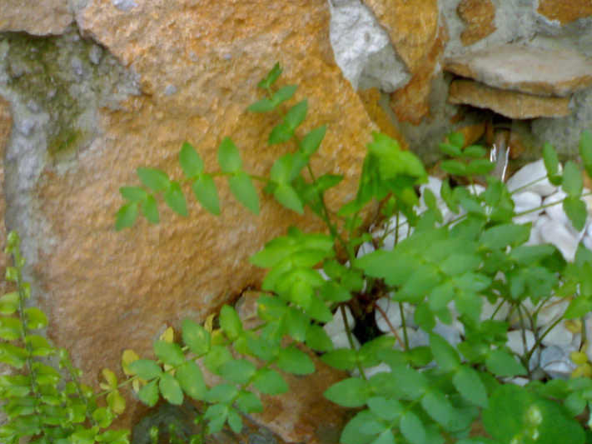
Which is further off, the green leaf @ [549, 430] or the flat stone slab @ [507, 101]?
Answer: The flat stone slab lies farther out.
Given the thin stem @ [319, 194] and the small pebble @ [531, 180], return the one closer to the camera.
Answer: The thin stem is closest.
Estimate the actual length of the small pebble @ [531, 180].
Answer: It's 5.2 cm long.
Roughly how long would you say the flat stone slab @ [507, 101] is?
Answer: Probably 13.4 cm.
